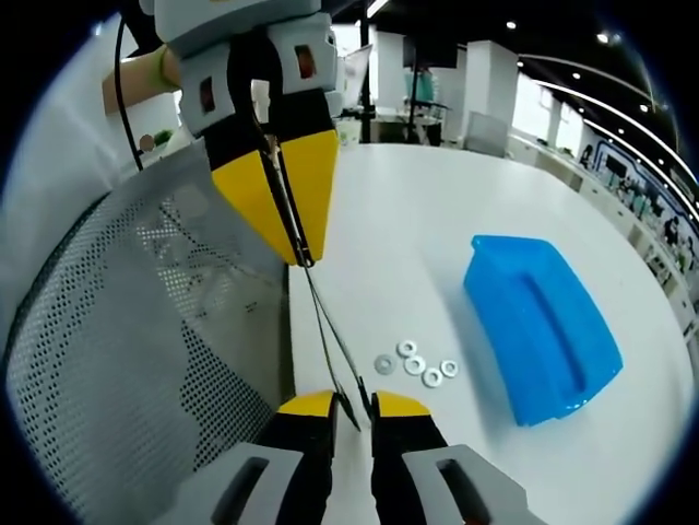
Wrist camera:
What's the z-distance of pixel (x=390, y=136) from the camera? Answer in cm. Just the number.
219.9
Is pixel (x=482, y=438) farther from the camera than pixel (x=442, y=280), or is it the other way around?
pixel (x=442, y=280)
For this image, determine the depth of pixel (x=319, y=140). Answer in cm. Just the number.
7.0
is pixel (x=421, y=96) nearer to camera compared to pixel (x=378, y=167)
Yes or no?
no
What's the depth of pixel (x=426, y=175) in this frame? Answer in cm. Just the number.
43.3
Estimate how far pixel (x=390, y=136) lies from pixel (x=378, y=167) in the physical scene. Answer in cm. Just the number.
225.1
